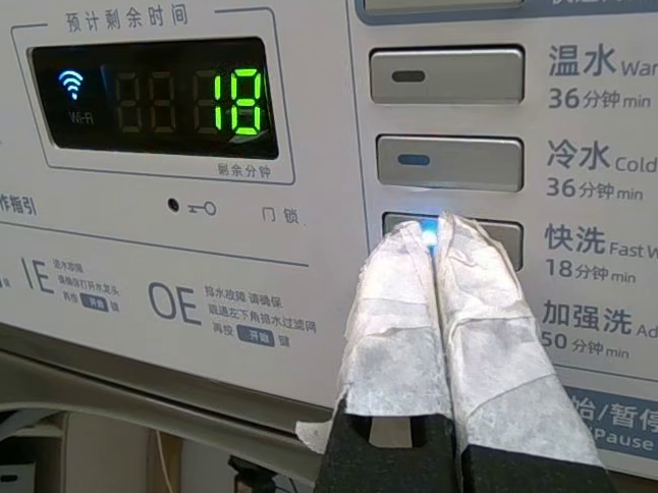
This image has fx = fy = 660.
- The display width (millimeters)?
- 26 mm
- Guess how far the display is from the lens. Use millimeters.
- 158 mm
